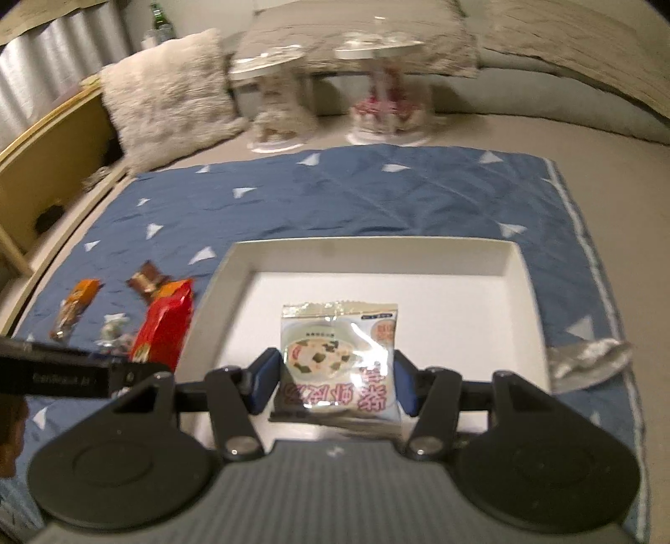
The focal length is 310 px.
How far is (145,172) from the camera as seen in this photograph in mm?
719

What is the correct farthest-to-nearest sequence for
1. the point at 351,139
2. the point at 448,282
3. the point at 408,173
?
the point at 351,139, the point at 408,173, the point at 448,282

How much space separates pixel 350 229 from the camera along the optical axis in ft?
1.39

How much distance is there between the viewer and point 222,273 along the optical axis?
33.9cm

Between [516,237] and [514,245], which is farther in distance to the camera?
[516,237]

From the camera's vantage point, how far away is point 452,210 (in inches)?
16.35

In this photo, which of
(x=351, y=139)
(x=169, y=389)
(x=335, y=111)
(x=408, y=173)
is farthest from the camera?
(x=335, y=111)

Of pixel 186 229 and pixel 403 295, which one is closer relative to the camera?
pixel 403 295

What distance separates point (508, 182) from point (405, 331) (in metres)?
0.33

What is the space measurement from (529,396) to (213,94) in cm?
95.4

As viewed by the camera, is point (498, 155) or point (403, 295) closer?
point (403, 295)

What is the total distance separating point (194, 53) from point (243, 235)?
2.129 ft

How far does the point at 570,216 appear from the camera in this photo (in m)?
0.37

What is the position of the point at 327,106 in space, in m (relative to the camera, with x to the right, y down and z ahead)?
(-0.026, -0.515, 0.781)

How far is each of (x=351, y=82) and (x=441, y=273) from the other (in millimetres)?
669

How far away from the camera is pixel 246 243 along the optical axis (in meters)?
0.37

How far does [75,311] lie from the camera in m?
0.38

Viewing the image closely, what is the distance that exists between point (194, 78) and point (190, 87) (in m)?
0.03

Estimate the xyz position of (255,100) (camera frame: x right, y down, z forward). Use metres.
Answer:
(-0.247, -0.558, 0.791)

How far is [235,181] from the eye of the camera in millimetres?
582

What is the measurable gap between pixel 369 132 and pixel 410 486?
701mm

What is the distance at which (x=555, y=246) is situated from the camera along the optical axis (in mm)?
342

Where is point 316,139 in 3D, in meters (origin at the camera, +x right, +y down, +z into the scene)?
(-0.050, -0.366, 0.713)
